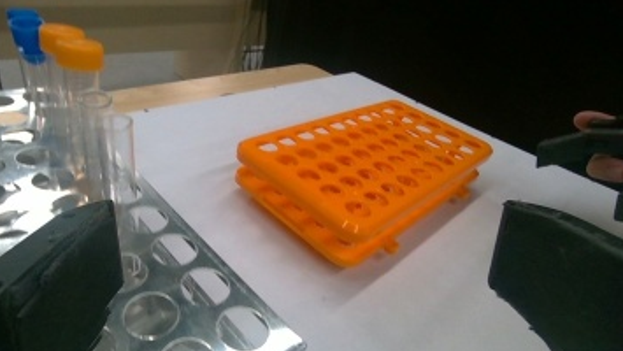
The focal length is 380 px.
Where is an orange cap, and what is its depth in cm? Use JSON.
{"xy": [79, 53], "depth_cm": 17.6}
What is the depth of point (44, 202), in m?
0.169
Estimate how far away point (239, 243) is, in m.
0.279
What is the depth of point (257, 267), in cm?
26.2
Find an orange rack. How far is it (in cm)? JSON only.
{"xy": [351, 172], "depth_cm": 28.8}
